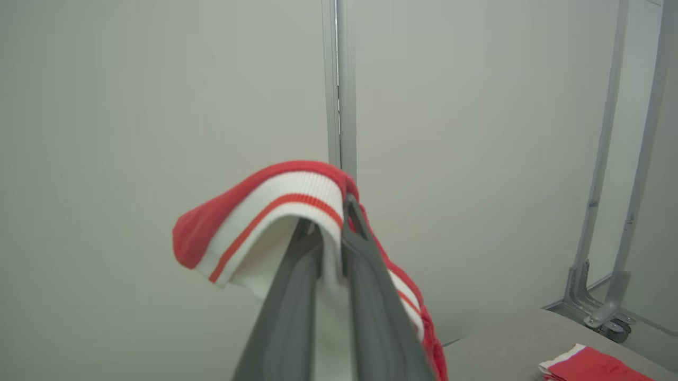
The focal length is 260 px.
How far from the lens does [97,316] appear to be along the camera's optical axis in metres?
0.478

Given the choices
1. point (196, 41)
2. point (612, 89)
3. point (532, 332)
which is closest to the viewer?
point (196, 41)

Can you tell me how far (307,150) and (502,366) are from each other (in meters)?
0.574

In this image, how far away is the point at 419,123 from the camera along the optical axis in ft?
1.990

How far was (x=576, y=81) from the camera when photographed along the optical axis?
2.379 feet

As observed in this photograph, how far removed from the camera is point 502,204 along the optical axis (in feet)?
2.504

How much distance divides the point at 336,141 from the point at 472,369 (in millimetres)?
526

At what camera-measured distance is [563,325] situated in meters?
0.584

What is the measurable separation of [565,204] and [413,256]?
58.5 centimetres

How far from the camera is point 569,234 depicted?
89.0 centimetres

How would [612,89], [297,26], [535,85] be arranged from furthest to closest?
[612,89], [535,85], [297,26]

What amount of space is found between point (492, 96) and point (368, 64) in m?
0.345

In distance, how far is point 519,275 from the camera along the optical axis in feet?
2.864

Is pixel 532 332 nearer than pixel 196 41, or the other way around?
pixel 196 41

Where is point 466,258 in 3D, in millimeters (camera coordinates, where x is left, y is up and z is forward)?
(-388, -228, 774)

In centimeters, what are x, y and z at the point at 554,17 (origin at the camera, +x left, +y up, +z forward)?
(-57.2, 43.9, 64.9)

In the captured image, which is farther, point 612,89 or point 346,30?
point 612,89

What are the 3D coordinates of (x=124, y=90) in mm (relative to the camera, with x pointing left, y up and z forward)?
(357, 155, 418)

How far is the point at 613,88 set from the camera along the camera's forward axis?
2.530ft

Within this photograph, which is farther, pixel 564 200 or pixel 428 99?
pixel 564 200

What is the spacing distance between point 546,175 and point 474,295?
439 millimetres

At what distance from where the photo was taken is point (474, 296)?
0.824 m

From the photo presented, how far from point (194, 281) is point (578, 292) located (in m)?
1.292
